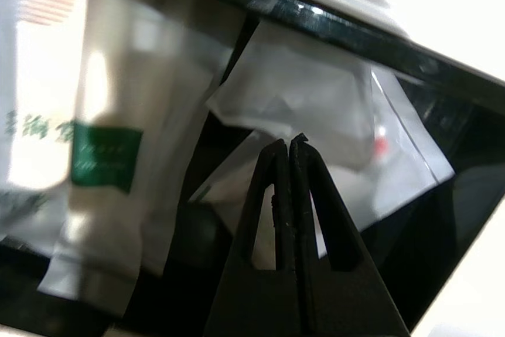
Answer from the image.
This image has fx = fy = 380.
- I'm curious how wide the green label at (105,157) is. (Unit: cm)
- Roughly 2.4 cm
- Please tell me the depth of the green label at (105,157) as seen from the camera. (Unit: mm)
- Roughly 150 mm
